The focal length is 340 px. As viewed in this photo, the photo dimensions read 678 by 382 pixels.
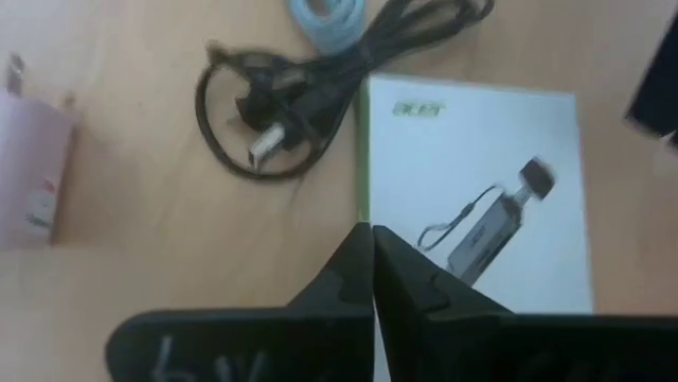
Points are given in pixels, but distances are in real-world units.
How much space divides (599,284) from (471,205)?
0.069m

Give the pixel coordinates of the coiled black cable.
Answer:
(307, 96)

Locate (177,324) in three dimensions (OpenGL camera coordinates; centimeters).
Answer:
(-1.6, -1.4, -3.5)

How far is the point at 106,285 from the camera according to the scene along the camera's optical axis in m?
0.115

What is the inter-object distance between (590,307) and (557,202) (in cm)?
4.3

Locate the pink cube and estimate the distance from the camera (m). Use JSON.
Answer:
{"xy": [34, 169], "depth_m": 0.102}

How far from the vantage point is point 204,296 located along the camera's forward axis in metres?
0.119

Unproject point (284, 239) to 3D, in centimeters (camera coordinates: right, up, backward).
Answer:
(-1.9, -1.8, -12.6)

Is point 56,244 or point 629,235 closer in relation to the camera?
point 56,244

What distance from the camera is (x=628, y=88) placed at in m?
0.159

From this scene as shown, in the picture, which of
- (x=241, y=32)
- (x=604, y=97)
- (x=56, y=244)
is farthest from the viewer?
(x=604, y=97)

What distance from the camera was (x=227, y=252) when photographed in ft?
0.402

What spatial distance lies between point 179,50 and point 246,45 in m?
0.025

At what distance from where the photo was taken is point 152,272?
0.118 meters

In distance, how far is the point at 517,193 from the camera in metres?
0.135

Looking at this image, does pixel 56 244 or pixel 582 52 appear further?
pixel 582 52

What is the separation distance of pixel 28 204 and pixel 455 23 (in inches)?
6.46

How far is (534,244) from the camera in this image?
13.4 cm

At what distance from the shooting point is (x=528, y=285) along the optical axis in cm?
13.1
